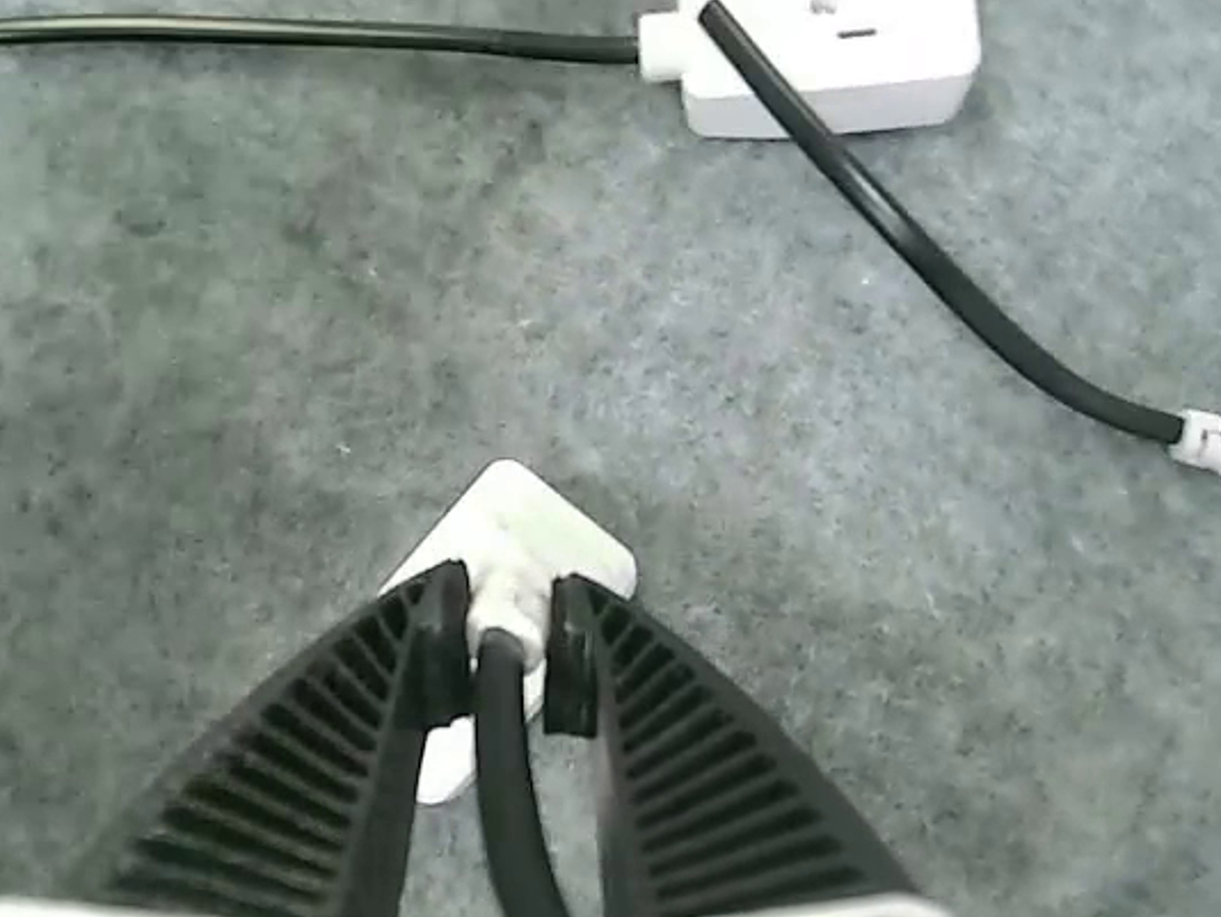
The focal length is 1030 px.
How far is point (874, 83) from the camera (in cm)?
17.3
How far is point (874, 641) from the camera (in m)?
0.180
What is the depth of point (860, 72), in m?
0.172
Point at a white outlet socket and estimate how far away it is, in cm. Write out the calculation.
Pixel: (835, 24)
Edges: (643, 53), (978, 16)
Size in the image = √((978 − 643)² + (53 − 16)²) = 337 px
True size ≈ 5.6 cm
Distance = focal length × true size ÷ size in the image = 1030 × 5.6 ÷ 337 = 17.1 cm
